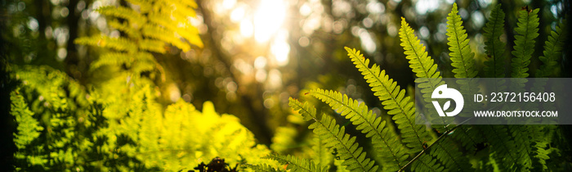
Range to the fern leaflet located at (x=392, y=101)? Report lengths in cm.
33.1 cm

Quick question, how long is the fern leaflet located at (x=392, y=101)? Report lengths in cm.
11.0 cm

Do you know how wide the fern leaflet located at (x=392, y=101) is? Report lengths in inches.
0.9 in

